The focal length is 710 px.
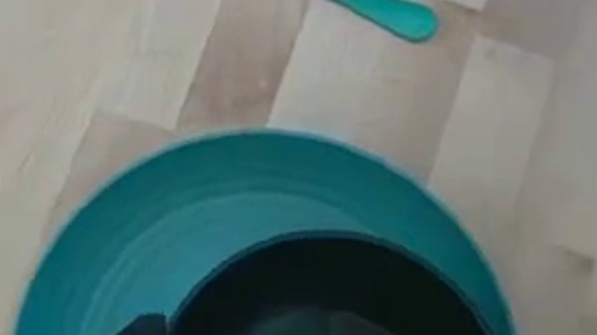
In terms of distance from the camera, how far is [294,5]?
421 mm

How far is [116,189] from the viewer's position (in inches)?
14.04

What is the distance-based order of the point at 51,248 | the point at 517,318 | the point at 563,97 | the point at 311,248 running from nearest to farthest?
the point at 311,248, the point at 51,248, the point at 517,318, the point at 563,97

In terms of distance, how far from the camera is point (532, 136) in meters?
0.41

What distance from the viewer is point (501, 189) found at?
403mm

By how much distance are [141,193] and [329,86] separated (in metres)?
0.12

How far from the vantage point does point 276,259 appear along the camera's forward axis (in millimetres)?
312

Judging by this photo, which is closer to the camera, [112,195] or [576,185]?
[112,195]

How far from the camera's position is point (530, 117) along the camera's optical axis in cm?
41.5

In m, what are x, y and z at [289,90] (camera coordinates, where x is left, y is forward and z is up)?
(0.007, 0.408, 0.042)

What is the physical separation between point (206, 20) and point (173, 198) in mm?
111

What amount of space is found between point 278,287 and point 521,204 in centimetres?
15.4

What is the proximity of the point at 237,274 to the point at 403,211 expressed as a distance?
4.54 inches

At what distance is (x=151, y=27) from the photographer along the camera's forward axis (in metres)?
0.41

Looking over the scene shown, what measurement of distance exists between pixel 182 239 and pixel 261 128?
0.08 meters

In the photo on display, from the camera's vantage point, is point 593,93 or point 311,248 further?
point 593,93

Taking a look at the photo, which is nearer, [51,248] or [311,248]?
[311,248]

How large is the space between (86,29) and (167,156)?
4.12 inches

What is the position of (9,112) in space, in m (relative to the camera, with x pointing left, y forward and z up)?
(0.167, 0.392, 0.032)

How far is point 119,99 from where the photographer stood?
39.9cm

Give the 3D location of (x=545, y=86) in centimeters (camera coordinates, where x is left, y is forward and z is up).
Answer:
(-13.3, 42.0, 4.3)

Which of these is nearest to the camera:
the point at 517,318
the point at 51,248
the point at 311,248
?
the point at 311,248

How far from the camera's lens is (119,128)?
0.40 meters
